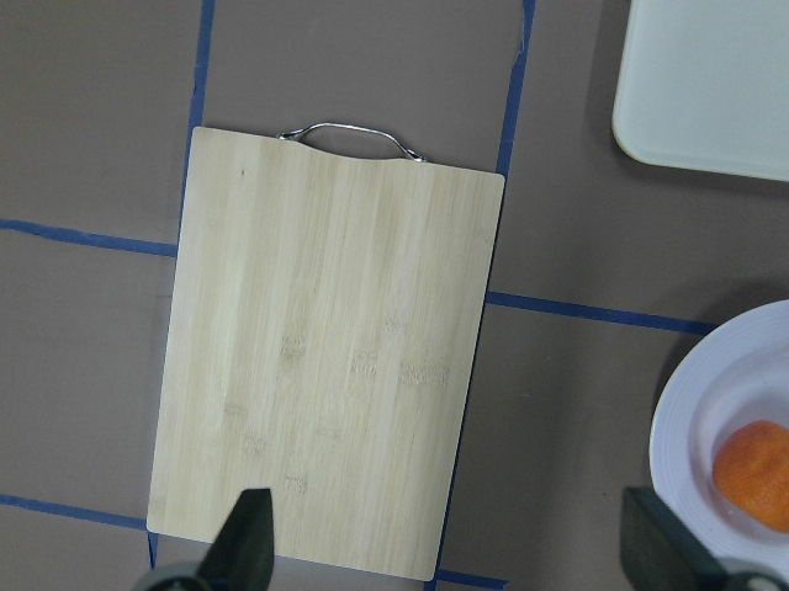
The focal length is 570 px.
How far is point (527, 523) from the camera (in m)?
0.473
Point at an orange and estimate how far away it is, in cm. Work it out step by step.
Pixel: (752, 462)
Endpoints: (750, 424), (750, 515)
Apparent size = 515 - 424 = 91 px
Actual size ≈ 6.7 cm
Distance = focal length * actual size / apparent size = 570 * 6.7 / 91 = 42.0 cm
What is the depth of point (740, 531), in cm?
44.6
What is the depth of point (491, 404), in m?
0.463
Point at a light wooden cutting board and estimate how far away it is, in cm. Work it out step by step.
Pixel: (333, 271)
Endpoints: (284, 556), (348, 157)
Apparent size = sqrt((348 - 284)^2 + (556 - 157)^2) = 404 px
Actual size ≈ 33.0 cm
Distance = focal length * actual size / apparent size = 570 * 33.0 / 404 = 46.6 cm
